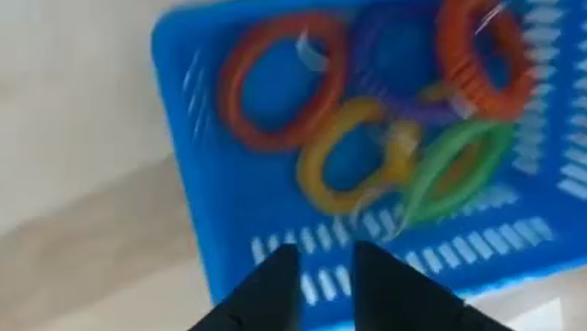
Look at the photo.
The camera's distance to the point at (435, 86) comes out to 19 cm.
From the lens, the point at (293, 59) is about 19 cm away.
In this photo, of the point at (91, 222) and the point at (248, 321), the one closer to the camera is the point at (248, 321).
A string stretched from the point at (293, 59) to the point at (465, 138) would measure 7 cm.
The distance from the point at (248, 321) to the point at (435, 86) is 15 cm.
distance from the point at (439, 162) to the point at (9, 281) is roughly 18 cm
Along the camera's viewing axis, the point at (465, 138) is 18 cm out.
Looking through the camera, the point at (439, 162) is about 19 cm away.
